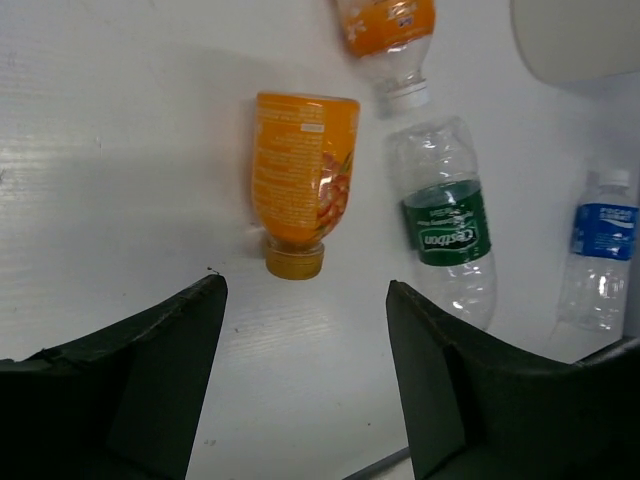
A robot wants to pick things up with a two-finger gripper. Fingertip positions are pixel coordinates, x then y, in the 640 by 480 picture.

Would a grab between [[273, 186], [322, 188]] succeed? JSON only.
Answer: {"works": false, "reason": "too_narrow"}

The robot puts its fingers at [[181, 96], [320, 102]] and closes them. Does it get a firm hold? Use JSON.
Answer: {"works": false, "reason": "finger_hits_object"}

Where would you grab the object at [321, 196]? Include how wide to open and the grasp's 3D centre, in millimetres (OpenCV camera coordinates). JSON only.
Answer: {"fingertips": [[235, 180], [355, 177]], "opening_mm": 85, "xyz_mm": [-12, -41, 246]}

